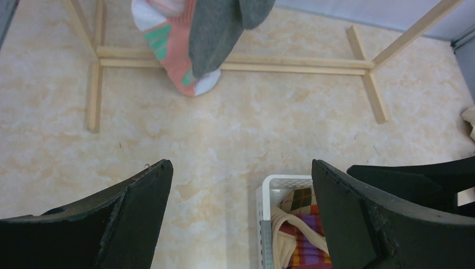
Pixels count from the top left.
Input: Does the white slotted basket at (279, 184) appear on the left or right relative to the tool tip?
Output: Right
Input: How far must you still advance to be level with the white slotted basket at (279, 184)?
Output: 11.6 cm
